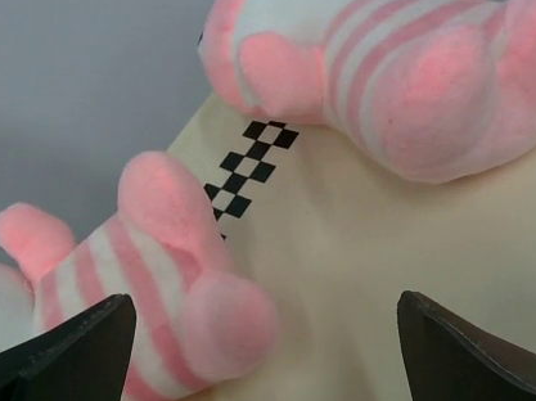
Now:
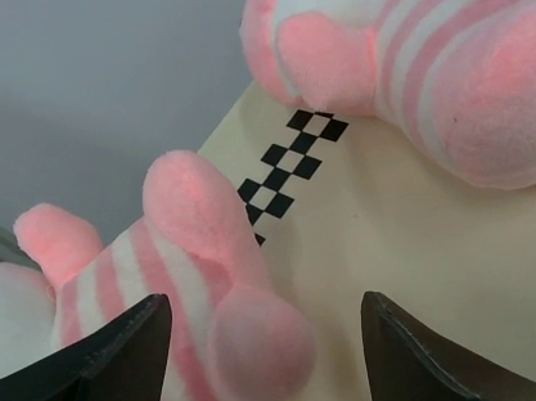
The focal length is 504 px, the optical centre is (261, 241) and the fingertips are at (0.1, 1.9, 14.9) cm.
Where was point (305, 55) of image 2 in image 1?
[263, 69]
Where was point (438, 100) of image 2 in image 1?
[376, 106]
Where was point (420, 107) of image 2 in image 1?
[362, 113]
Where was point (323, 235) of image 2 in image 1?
[279, 231]
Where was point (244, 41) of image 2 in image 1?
[205, 57]
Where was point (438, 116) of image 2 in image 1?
[377, 119]
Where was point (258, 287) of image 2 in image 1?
[226, 272]
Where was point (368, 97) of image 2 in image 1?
[317, 105]
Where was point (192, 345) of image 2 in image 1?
[167, 323]
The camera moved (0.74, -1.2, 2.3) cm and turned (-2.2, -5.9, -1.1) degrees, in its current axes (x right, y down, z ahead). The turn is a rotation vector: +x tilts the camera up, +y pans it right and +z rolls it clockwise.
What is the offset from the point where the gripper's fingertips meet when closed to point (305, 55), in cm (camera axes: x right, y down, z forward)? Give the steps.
In image 1: (263, 69)
Lens distortion: small
With the camera's turn undone = (263, 69) rotated by (2.2, 5.9, 1.1) degrees = (319, 47)
Shift in x = 319 - 305 = 14 px
Pixels from centre = 319 - 261 = 58 px
Depth = (focal length * move right - pixels from centre * move ahead) / shift = (504 * 0.74 - 58 * 2.3) / 14 = (372.96 - 133.4) / 14 = 239.56 / 14 = 17.1 cm
Right of the camera = (x - centre x) * depth / focal length = (305 - 261) * 17.1 / 504 = 1.5 cm
Down from the camera = (y - centre y) * depth / focal length = (55 - 241) * 17.1 / 504 = -6.3 cm
Offset = (right, down, depth) - fingertips = (1.5, -6.3, 17.1) - (0.1, 1.9, 14.9) = (1.4, -8.2, 2.2) cm
Between the fingers? no
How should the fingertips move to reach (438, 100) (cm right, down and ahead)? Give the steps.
In image 1: (376, 106)
Lens distortion: small
With the camera's turn undone = (376, 106) rotated by (2.2, 5.9, 1.1) degrees = (437, 83)
Shift in y = 83 - 100 = -17 px
Pixels from centre = 83 - 241 = -158 px
Depth = (focal length * move down - pixels from centre * move ahead) / shift = (504 * (-1.2) - (-158) * 2.3) / (-17) = (-604.8 - (-363.4)) / (-17) = -241.4 / (-17) = 14.2 cm
Right of the camera = (x - centre x) * depth / focal length = (438 - 261) * 14.2 / 504 = 5.0 cm
Down from the camera = (y - centre y) * depth / focal length = (100 - 241) * 14.2 / 504 = -4.0 cm
Offset = (right, down, depth) - fingertips = (5.0, -4.0, 14.2) - (0.1, 1.9, 14.9) = (4.9, -5.9, -0.7) cm
Between the fingers? no
